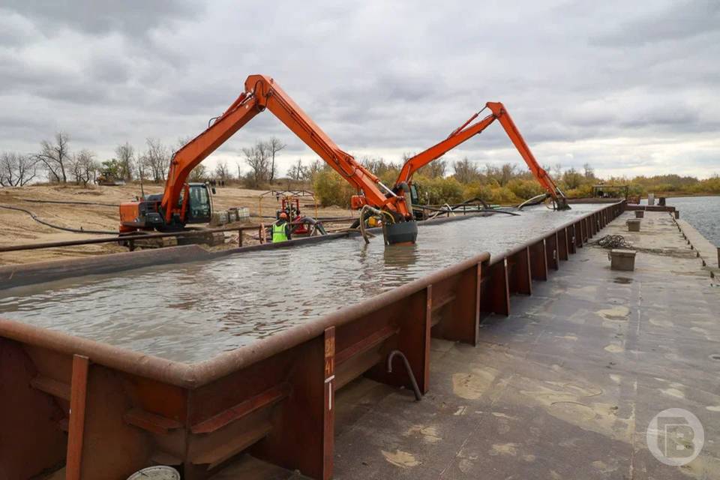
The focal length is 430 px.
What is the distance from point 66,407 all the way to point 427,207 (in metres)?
10.7

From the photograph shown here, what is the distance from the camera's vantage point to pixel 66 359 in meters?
1.79

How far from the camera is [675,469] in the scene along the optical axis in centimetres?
216

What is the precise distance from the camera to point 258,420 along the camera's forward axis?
6.67 feet

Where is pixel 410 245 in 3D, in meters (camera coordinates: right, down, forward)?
(0.73, 0.08, 6.20)

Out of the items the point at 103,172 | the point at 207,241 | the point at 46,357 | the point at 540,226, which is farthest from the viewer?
the point at 103,172

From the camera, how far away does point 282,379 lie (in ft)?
6.72

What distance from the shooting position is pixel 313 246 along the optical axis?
624 cm

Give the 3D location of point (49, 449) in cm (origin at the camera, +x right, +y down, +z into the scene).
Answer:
(-146, 99, 202)

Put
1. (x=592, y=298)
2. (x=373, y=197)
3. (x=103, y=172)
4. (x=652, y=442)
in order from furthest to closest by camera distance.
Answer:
(x=103, y=172) → (x=373, y=197) → (x=592, y=298) → (x=652, y=442)

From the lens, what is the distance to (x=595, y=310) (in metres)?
5.09

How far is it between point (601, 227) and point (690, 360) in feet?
47.8

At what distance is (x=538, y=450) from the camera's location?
2.33 meters

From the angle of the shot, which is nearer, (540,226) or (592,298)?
(592,298)

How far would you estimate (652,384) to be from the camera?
10.2 ft

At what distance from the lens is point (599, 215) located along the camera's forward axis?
1606 centimetres

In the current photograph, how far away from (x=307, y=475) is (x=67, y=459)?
1021 mm

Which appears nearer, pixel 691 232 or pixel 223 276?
pixel 223 276

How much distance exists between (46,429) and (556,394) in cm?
300

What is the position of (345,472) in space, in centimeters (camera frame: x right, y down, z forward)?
(-7, 116, 214)

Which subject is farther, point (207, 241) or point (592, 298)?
point (207, 241)

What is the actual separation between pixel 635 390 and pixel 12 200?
107 ft

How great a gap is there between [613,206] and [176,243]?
20993 millimetres
